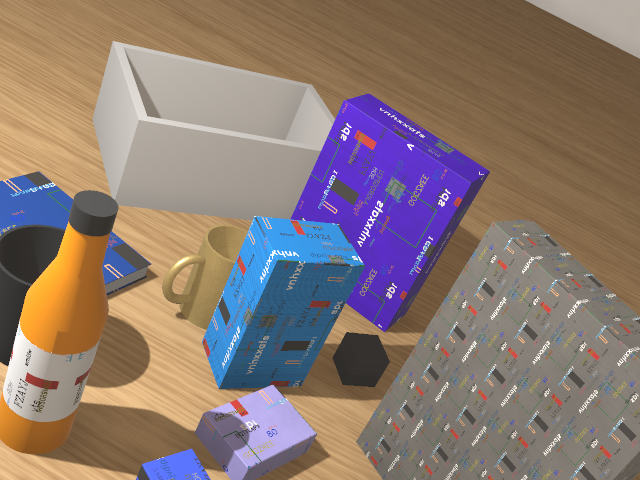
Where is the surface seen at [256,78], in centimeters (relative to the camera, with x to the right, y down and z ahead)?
(-9.1, -23.2, 110.5)

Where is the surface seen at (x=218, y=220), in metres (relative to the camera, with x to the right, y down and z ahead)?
(-0.131, -0.025, 0.991)

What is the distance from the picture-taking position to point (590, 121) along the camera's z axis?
2055 mm

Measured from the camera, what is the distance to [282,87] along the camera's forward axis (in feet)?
3.706

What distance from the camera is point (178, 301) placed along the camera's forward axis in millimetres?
799

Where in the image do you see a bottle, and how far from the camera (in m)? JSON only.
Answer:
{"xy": [59, 333], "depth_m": 0.548}

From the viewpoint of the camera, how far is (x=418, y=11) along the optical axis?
229.1 cm

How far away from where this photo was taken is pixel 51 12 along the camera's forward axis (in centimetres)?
129.8

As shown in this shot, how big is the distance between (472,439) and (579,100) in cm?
174.1

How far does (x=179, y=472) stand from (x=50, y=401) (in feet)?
0.377

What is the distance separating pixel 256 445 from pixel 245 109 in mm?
590

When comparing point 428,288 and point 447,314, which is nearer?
point 447,314

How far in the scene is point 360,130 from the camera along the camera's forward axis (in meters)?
0.872

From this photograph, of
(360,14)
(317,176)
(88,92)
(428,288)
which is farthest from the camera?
(360,14)

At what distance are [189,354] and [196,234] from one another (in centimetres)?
21.1

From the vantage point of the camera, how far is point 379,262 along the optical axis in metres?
0.910

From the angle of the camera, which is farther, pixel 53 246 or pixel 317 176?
pixel 317 176

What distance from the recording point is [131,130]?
89.2 centimetres
